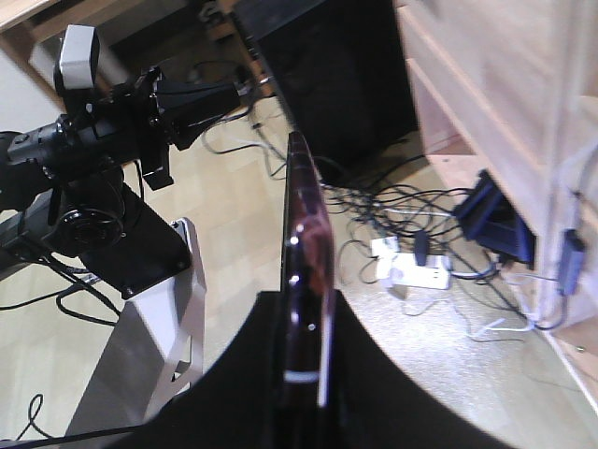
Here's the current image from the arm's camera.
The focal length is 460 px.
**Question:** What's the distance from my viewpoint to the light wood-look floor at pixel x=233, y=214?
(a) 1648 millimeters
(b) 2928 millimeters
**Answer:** (a) 1648 millimeters

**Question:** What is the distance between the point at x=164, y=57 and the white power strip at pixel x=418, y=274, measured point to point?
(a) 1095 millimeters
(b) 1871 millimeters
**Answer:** (b) 1871 millimeters

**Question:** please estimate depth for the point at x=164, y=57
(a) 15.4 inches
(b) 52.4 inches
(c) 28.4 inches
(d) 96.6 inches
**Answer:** (d) 96.6 inches

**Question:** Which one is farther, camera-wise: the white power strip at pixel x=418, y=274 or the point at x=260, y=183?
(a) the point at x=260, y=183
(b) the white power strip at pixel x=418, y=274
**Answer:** (a) the point at x=260, y=183

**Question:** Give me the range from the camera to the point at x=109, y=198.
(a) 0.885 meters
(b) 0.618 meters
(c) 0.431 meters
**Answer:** (c) 0.431 meters

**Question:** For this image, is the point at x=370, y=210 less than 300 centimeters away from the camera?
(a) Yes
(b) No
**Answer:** (a) Yes

